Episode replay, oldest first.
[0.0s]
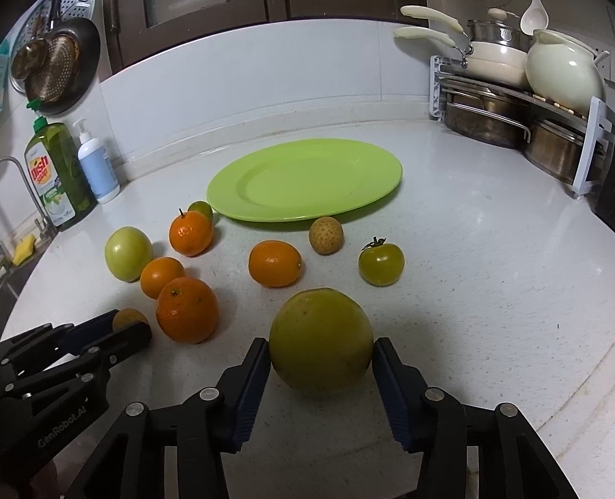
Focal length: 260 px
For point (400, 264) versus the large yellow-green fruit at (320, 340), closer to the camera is the large yellow-green fruit at (320, 340).
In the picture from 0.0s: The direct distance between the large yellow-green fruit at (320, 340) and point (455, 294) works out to 10.8 centimeters.
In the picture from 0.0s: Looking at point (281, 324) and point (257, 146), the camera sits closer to point (281, 324).
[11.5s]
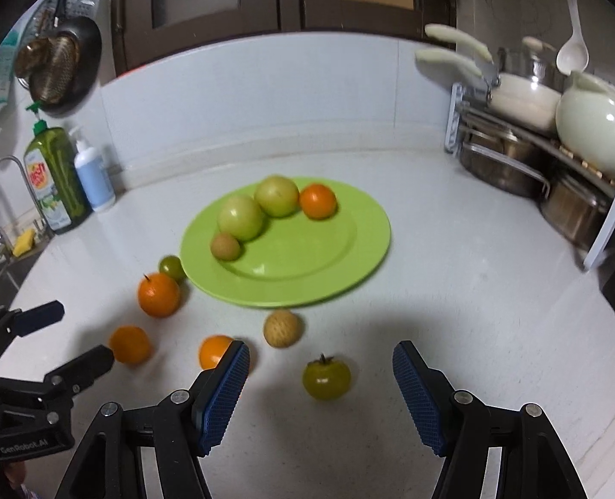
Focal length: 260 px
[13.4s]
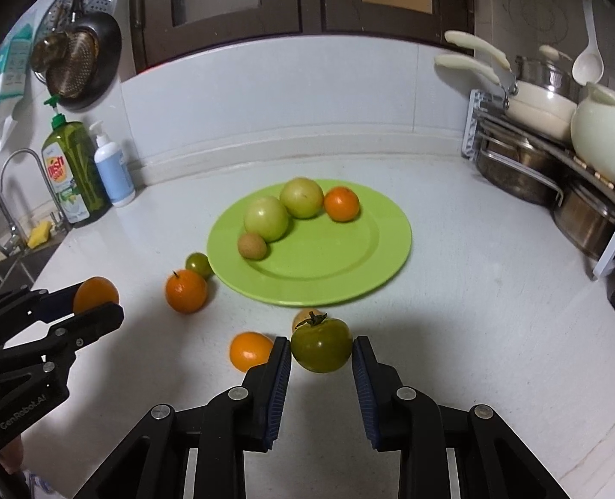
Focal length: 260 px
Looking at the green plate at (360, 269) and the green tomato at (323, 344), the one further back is the green plate.
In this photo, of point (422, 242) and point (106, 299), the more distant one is point (422, 242).
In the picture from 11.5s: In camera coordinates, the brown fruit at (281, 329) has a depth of 17.0 centimeters.
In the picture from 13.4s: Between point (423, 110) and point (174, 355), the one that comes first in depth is point (174, 355).
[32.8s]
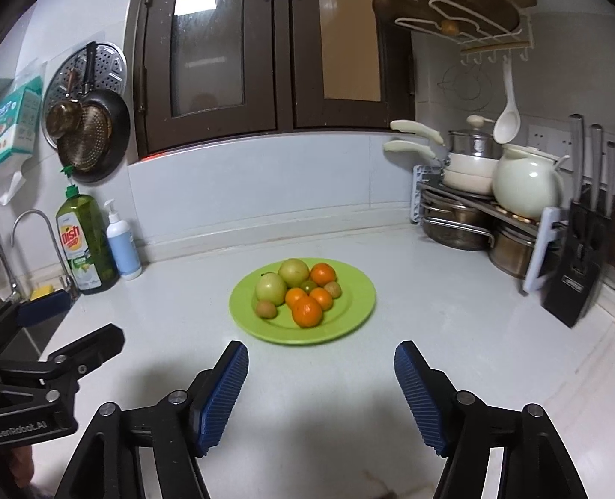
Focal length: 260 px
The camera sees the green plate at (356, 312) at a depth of 34.0 centimeters.
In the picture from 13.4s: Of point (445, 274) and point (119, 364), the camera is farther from point (445, 274).
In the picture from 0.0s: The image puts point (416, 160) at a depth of 32.8 centimeters.
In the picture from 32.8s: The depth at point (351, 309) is 35.1 centimeters.
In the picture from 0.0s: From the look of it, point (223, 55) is 38.8 centimeters from the camera.
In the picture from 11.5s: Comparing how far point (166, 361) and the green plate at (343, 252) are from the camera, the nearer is point (166, 361).
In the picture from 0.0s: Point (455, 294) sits 15.2 centimeters from the camera.
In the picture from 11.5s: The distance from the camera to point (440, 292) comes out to 21.0 centimeters.
